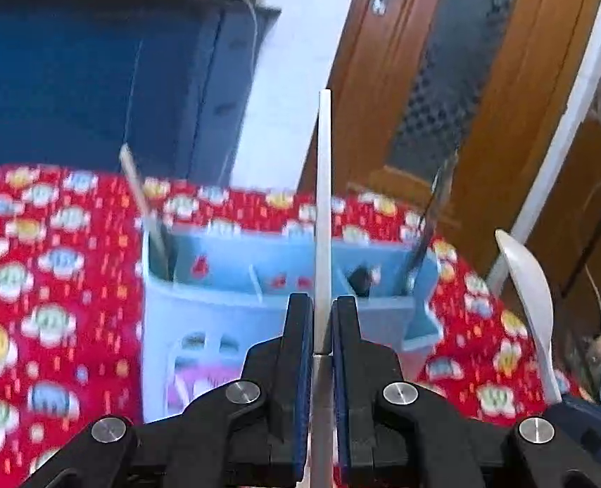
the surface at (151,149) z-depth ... 1120 millimetres.
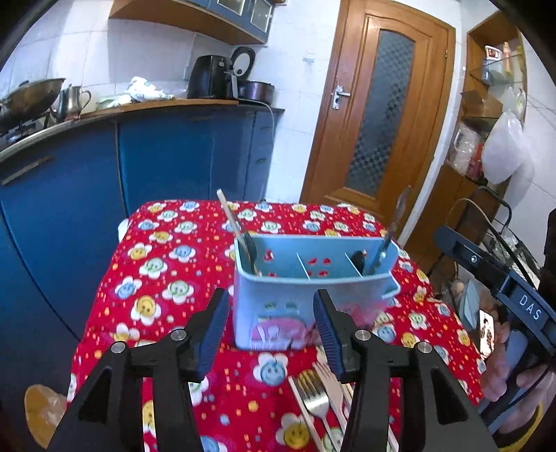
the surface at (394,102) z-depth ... 1042 millimetres.
